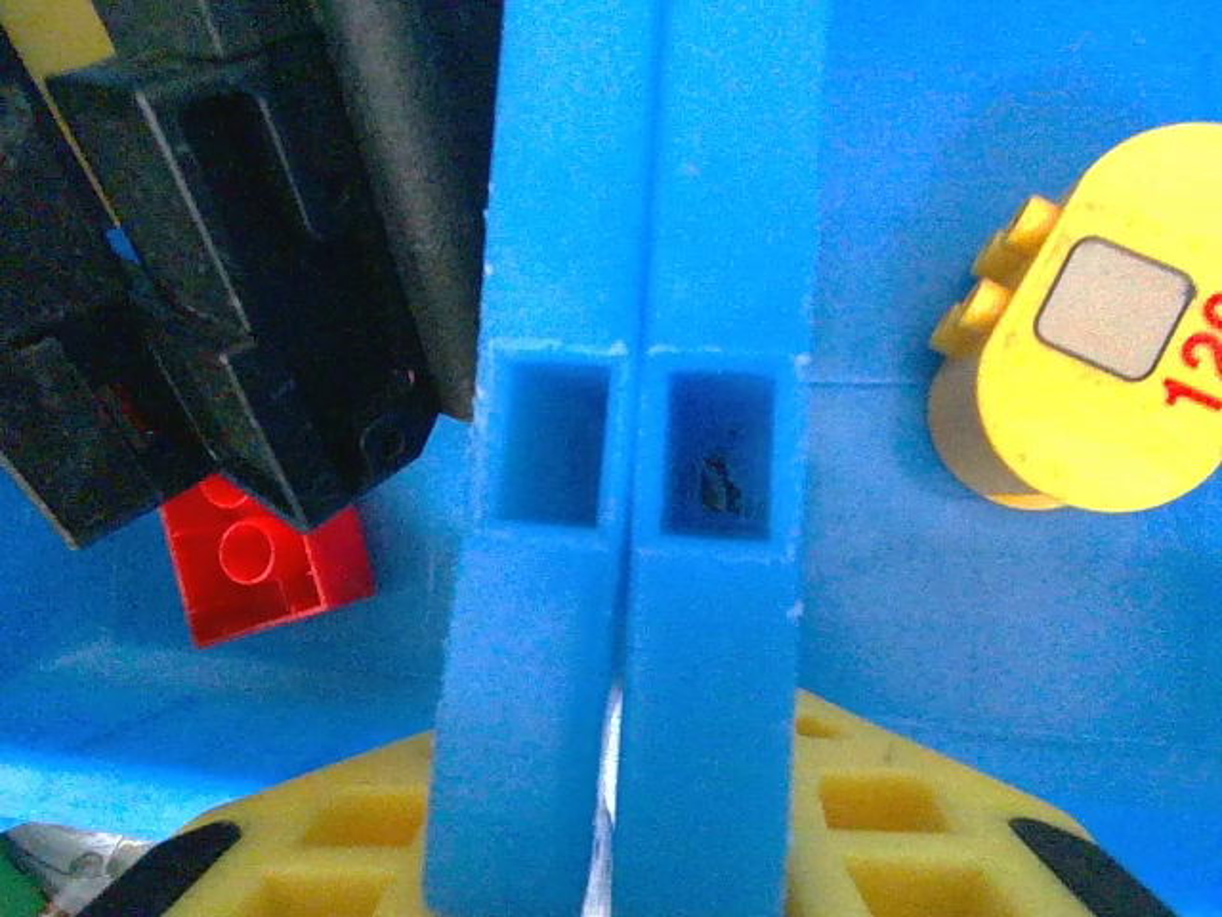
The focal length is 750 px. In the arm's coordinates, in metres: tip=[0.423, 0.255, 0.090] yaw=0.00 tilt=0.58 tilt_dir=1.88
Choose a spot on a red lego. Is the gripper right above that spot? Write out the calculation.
Red lego: at (252, 574)
Spot straight below the gripper: (622, 741)
Gap right in the image ~ -0.082 m
Gap up in the image ~ 0.019 m
Image right, in the arm's axes = (cos(yaw), sin(yaw)) = (cos(0.00), sin(0.00)) = (1.000, 0.000)
Image up, in the arm's axes = (-sin(yaw), cos(yaw)) = (0.000, 1.000)
Move = gap right * image right + gap up * image up = -0.082 * (1.000, 0.000) + 0.019 * (0.000, 1.000) = (-0.082, 0.019) m
New position = tip + move = (0.423, 0.255) + (-0.082, 0.019) = (0.341, 0.274) m
Distance to move = sqrt((-0.082)**2 + 0.019**2) = 0.084 m
Lined up (within 0.02 m)? 0.084 >= 0.02, so no
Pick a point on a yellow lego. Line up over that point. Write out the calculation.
Yellow lego: at (1075, 396)
Spot straight below the gripper: (622, 741)
Gap right in the image ~ 0.067 m
Gap up in the image ~ 0.046 m
Image right, in the arm's axes = (cos(yaw), sin(yaw)) = (cos(0.00), sin(0.00)) = (1.000, 0.000)
Image up, in the arm's axes = (-sin(yaw), cos(yaw)) = (0.000, 1.000)
Move = gap right * image right + gap up * image up = 0.067 * (1.000, 0.000) + 0.046 * (0.000, 1.000) = (0.067, 0.046) m
New position = tip + move = (0.423, 0.255) + (0.067, 0.046) = (0.490, 0.301) m
Distance to move = sqrt(0.067**2 + 0.046**2) = 0.081 m
Lined up to begin with (within 0.02 m)? 0.081 >= 0.02, so no
